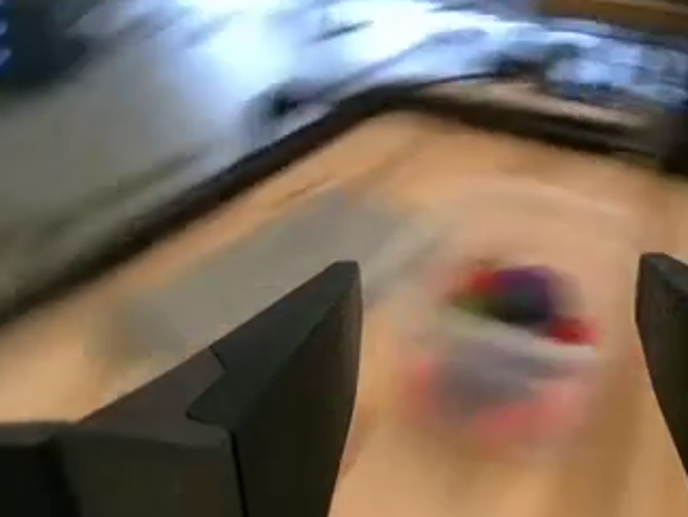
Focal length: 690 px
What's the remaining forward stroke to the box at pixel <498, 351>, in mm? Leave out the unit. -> 197
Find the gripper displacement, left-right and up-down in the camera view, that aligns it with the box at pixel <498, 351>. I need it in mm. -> right by 22 / down by 149
